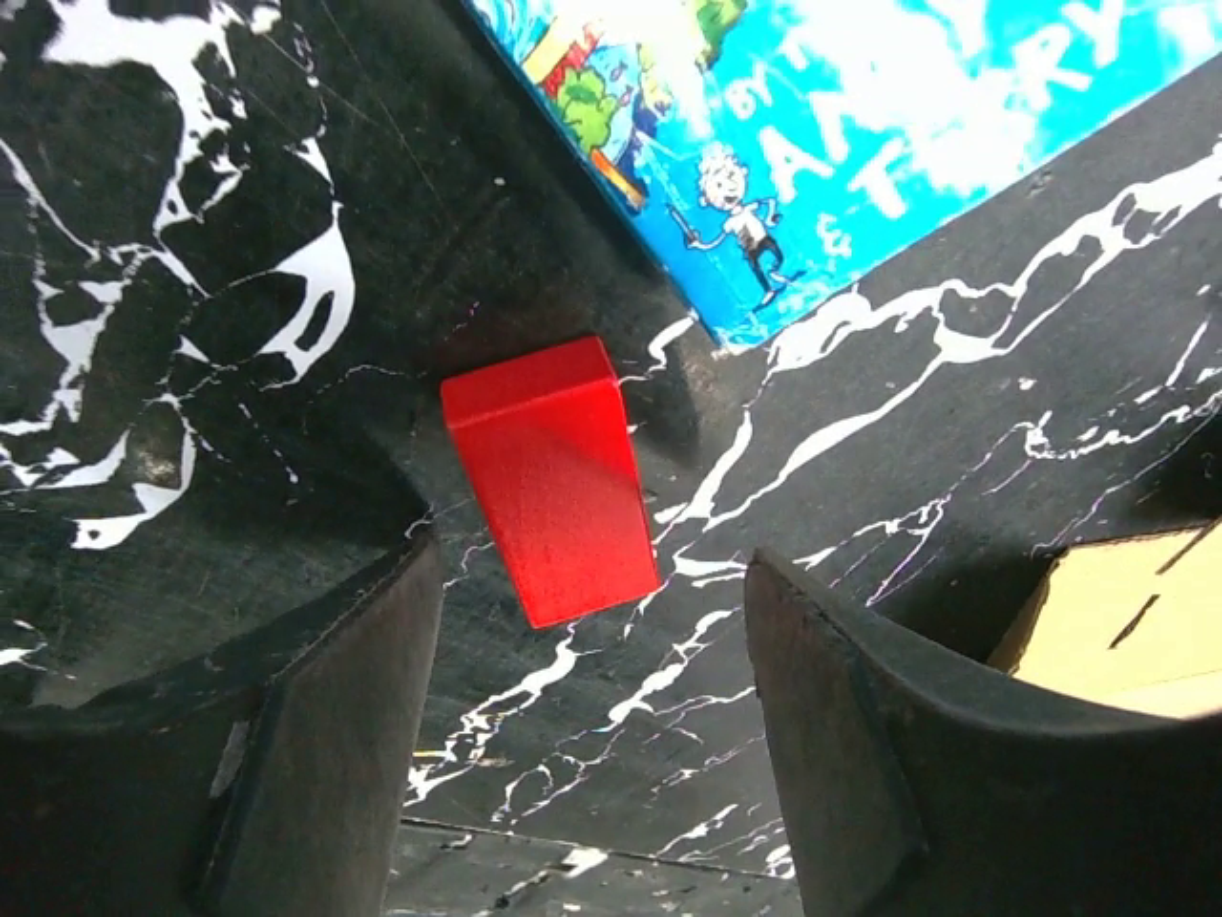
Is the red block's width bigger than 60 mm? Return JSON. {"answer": false}
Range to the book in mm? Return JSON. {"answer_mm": 88}
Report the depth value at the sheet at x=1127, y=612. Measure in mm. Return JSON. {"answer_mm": 245}
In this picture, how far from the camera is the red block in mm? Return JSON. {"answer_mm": 131}
